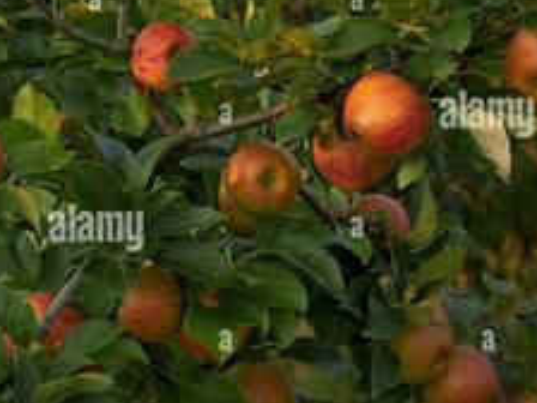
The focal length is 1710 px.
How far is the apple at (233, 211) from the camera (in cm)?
248.8
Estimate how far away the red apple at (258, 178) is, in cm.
236.9
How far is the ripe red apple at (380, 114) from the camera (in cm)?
226.6
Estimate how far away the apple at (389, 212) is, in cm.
257.2
